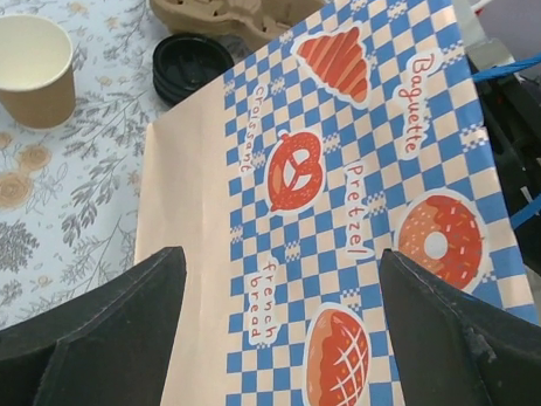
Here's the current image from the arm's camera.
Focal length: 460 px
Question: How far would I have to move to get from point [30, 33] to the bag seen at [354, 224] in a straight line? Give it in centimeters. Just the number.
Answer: 38

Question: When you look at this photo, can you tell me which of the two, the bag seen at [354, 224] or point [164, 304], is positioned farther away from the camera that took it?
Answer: bag seen at [354, 224]

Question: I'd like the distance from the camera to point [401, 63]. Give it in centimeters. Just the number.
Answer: 26

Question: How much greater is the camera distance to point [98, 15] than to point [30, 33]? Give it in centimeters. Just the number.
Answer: 12

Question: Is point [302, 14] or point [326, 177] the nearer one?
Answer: point [326, 177]

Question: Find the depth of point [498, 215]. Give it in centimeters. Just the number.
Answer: 20

